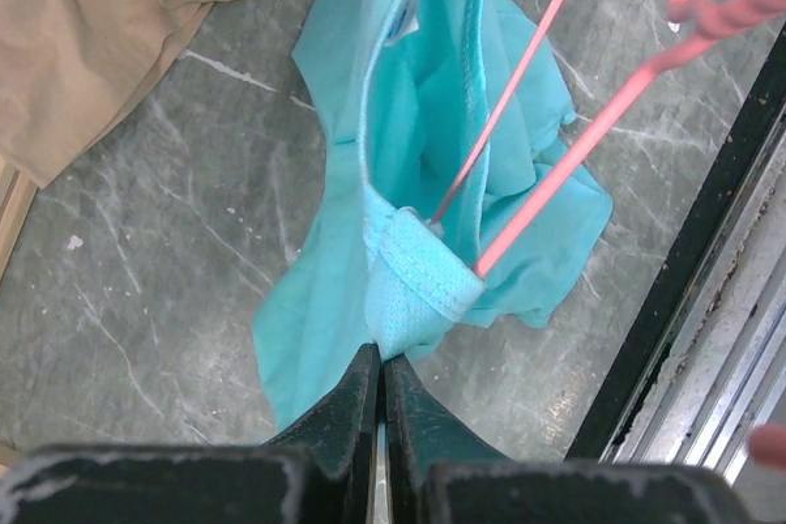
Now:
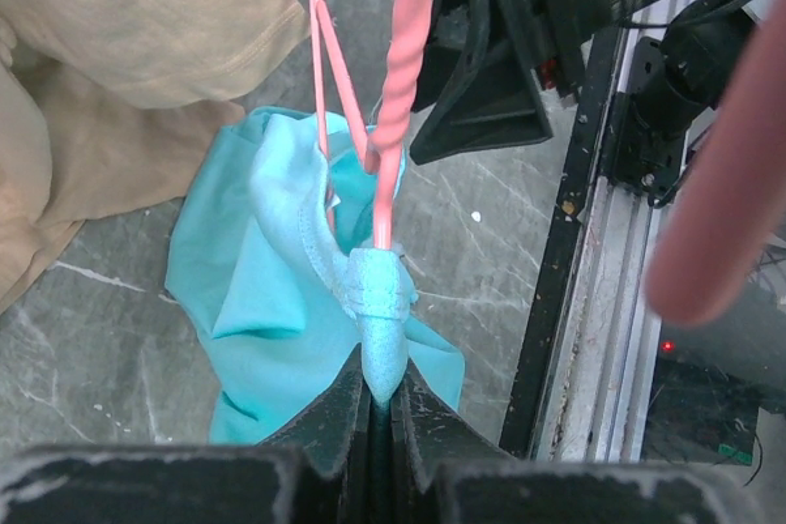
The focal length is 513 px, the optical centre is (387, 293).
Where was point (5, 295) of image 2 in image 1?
[140, 85]
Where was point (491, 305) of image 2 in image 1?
[669, 143]
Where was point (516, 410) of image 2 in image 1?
[669, 270]
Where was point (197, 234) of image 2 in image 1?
[336, 25]
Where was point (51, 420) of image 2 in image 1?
[189, 218]
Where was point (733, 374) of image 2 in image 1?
out of view
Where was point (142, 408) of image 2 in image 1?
[273, 216]
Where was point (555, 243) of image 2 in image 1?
[772, 69]
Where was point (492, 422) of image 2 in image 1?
[642, 279]
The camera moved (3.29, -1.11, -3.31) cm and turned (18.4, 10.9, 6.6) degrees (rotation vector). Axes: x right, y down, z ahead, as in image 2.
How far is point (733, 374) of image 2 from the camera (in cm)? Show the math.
In image 1: out of view, so can't triangulate
Estimated depth ≈ 91.8 cm
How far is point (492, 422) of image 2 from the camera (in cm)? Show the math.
In image 1: (642, 279)
Lens distortion: small
Without the rotation = (642, 279) rotated by (-18.4, -10.9, -6.6) degrees = (542, 420)
Parallax in x = 542 − 492 = 50 px
Pixels from centre = 542 − 387 = 155 px
Depth = (focal length × move right − pixels from centre × move ahead) / parallax = (513 × 3.29 − 155 × (-3.31)) / 50 = (1687.77 − (-513.05)) / 50 = 2200.82 / 50 = 44.0 cm
